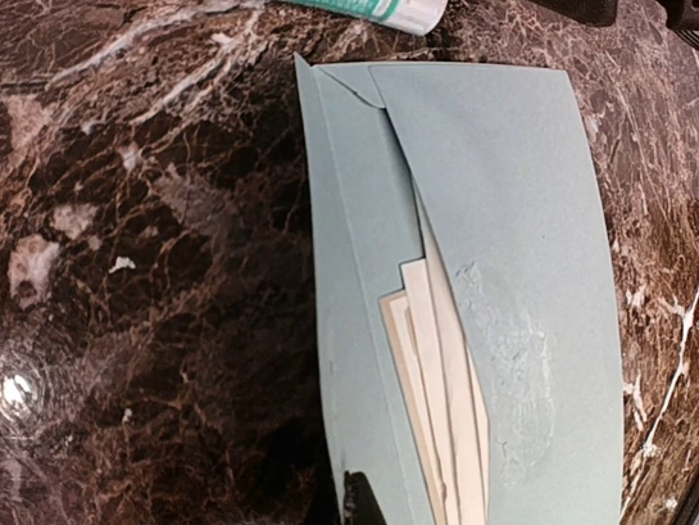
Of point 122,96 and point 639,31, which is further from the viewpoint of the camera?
point 639,31

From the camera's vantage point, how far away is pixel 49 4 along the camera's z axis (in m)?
0.083

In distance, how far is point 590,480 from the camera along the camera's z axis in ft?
0.507

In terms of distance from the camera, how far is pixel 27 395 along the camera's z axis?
8.0 centimetres

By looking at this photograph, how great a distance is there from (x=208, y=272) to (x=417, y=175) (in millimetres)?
62

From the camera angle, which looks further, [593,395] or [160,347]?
[593,395]

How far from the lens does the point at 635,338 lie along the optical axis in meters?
0.171

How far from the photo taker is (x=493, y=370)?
129mm

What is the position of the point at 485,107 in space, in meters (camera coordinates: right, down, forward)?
(0.045, -0.050, 0.133)

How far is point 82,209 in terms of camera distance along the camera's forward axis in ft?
0.289

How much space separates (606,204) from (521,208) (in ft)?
0.192

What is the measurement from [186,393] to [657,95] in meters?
0.267

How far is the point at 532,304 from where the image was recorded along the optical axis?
13.7 centimetres

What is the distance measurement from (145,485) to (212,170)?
80mm

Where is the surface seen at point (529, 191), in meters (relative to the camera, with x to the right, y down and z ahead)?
(0.061, -0.024, 0.139)

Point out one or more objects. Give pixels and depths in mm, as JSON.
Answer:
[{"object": "envelope", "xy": [499, 204], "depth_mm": 132}, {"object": "cream letter", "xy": [443, 435], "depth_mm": 120}]

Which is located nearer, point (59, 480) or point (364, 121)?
point (59, 480)

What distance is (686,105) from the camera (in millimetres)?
215
